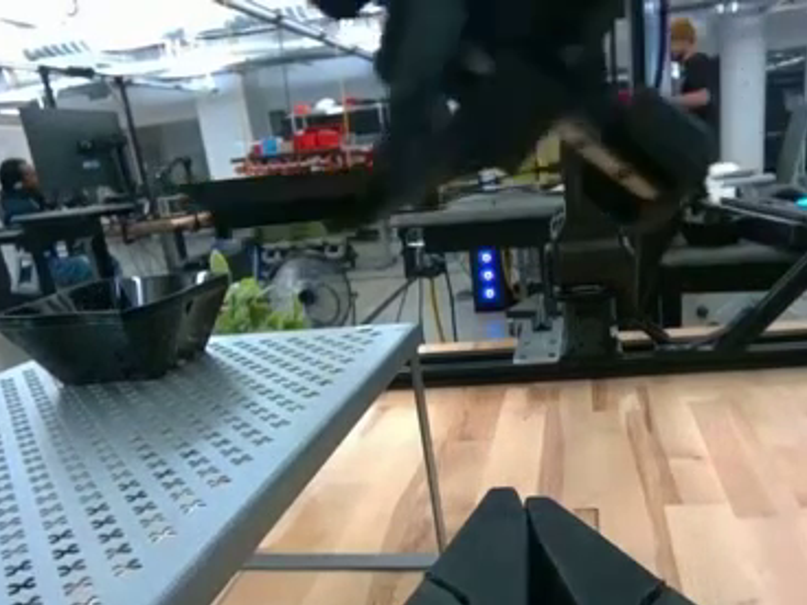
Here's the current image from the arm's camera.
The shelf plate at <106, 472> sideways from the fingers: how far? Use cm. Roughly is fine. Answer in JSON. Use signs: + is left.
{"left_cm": 13}
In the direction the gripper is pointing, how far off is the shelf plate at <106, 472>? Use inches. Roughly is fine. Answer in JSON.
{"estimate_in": 4}
